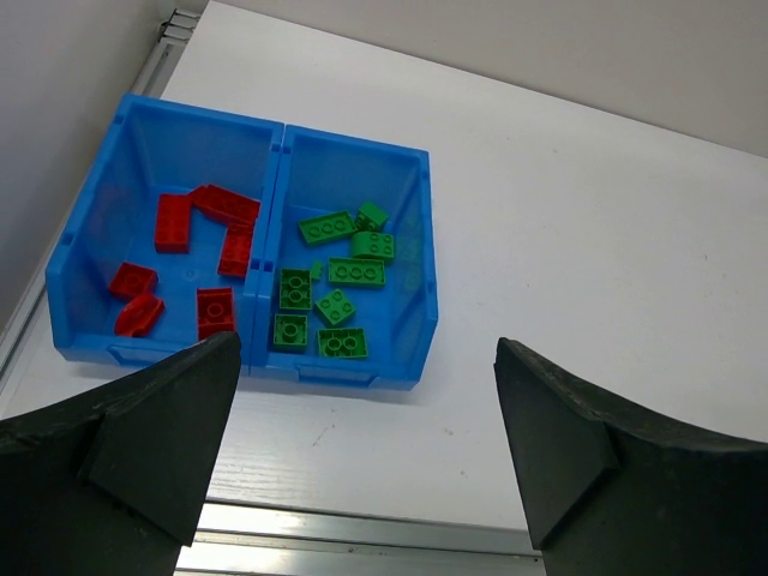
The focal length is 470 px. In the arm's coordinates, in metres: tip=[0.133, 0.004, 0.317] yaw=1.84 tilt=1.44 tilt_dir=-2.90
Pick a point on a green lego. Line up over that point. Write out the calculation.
Green lego: pixel (337, 342)
Going straight down, the gripper lands at: (286, 496)
Gap right in the image ≈ 0.032 m
Gap up in the image ≈ 0.141 m
Image right, in the arm's axes = (cos(yaw), sin(yaw)) = (cos(1.84), sin(1.84)) = (-0.266, 0.964)
Image up, in the arm's axes = (-sin(yaw), cos(yaw)) = (-0.964, -0.266)
Move = gap right × image right + gap up × image up = 0.032 × (-0.266, 0.964) + 0.141 × (-0.964, -0.266) = (-0.144, -0.007) m
Target = tip + move = (0.133, 0.004) + (-0.144, -0.007) = (-0.011, -0.003) m
Length of the move = √((-0.144)² + (-0.007)²) = 0.144 m
Already lined up (within 0.02 m)? 0.144 ≥ 0.02, so no
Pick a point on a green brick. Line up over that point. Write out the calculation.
Green brick: pixel (331, 227)
Going straight down, the gripper lands at: (286, 496)
Gap right in the image ≈ 0.015 m
Gap up in the image ≈ 0.284 m
Image right, in the arm's axes = (cos(yaw), sin(yaw)) = (cos(1.84), sin(1.84)) = (-0.266, 0.964)
Image up, in the arm's axes = (-sin(yaw), cos(yaw)) = (-0.964, -0.266)
Move = gap right × image right + gap up × image up = 0.015 × (-0.266, 0.964) + 0.284 × (-0.964, -0.266) = (-0.278, -0.061) m
Target = tip + move = (0.133, 0.004) + (-0.278, -0.061) = (-0.145, -0.057) m
Length of the move = √((-0.278)² + (-0.061)²) = 0.285 m
Already lined up (within 0.02 m)? 0.285 ≥ 0.02, so no
